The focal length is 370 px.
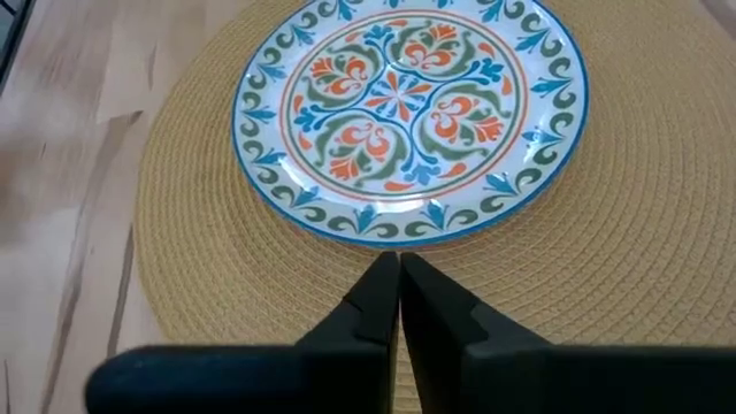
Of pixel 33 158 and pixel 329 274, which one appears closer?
pixel 329 274

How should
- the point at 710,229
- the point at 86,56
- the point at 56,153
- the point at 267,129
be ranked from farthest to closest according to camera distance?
the point at 86,56 > the point at 56,153 > the point at 267,129 > the point at 710,229

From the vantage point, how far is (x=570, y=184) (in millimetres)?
198

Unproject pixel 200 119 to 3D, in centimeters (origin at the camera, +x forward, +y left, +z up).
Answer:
(26.5, 12.0, 6.3)

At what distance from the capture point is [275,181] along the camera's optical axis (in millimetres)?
217

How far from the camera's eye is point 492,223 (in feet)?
0.582

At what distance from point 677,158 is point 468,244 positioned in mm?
118

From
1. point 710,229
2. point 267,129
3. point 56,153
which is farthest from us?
point 56,153

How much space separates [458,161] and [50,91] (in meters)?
0.342

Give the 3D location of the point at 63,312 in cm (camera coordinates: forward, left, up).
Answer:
(21.7, 17.9, -6.1)

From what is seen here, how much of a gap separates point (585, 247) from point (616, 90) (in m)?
0.102

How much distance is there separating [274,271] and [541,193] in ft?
0.492

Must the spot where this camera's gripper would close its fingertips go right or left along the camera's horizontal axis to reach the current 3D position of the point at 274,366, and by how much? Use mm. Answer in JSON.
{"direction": "left", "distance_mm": 19}

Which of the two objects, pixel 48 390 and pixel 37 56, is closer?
pixel 48 390

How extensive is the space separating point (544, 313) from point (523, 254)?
2.9cm

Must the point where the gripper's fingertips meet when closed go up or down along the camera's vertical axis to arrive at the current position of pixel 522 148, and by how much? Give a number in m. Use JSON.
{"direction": "up", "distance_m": 0.050}

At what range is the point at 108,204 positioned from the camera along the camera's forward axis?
0.247m

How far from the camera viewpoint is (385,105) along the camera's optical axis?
9.33 inches

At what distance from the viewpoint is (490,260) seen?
188 mm

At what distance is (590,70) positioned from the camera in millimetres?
226

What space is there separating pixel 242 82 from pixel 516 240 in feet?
0.643

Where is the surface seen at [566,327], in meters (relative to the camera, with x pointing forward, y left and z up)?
(0.168, -0.089, -0.054)

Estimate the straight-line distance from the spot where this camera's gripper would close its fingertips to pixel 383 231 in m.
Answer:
0.085

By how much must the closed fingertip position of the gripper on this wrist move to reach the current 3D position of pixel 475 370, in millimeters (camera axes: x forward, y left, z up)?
(-57, -4, -4)

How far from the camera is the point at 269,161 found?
22.5cm

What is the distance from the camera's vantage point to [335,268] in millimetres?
199

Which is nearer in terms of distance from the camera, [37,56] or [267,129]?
[267,129]
